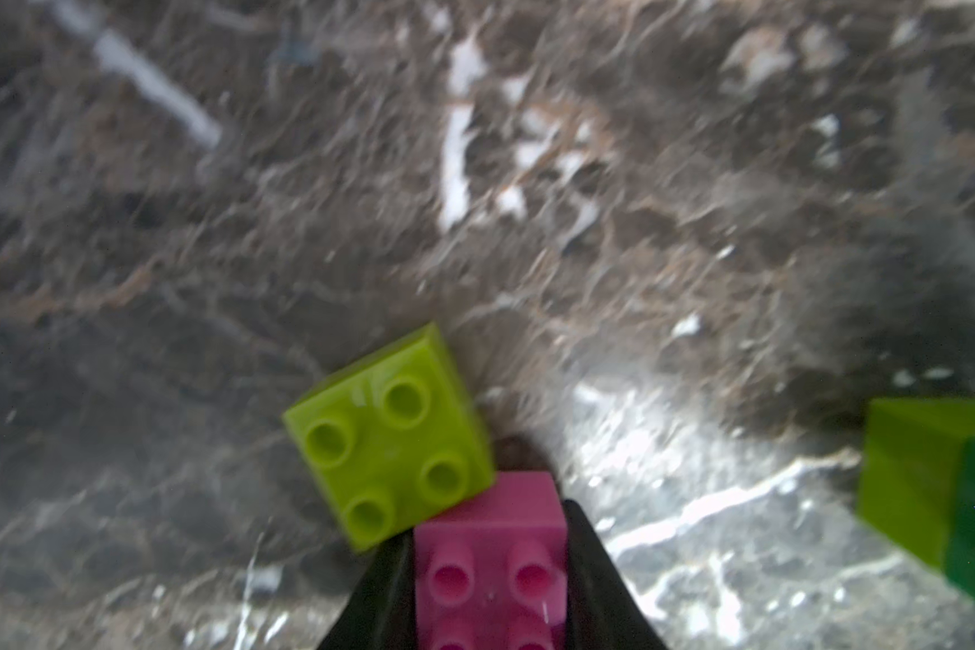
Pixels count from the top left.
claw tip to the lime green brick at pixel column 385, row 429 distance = 4.1 cm
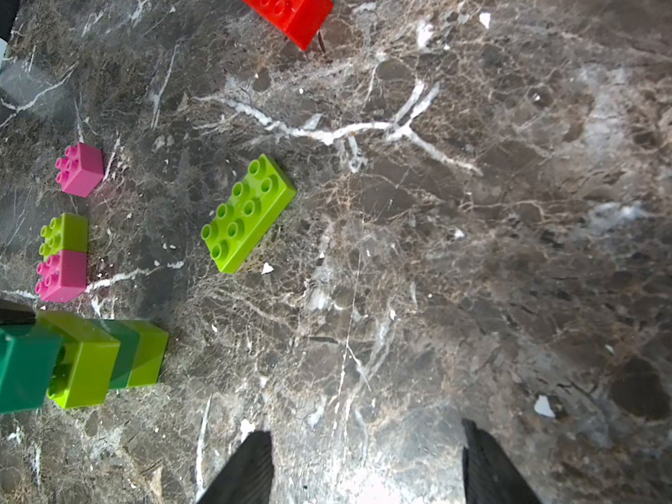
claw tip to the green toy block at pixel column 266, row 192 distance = 14.6 cm
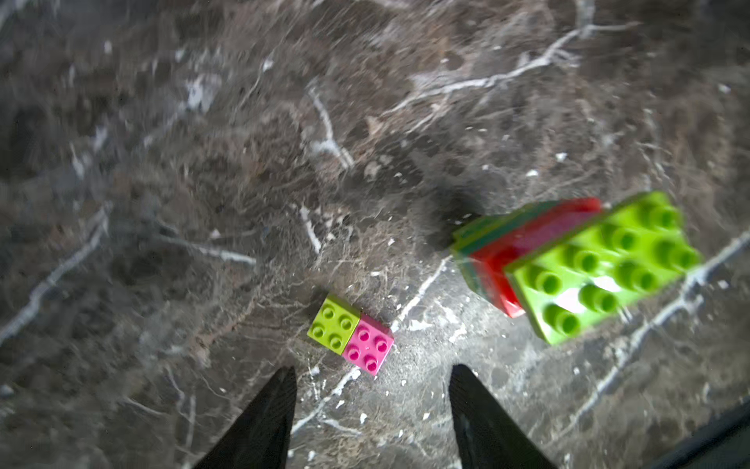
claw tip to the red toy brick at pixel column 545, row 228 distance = 10.4 cm
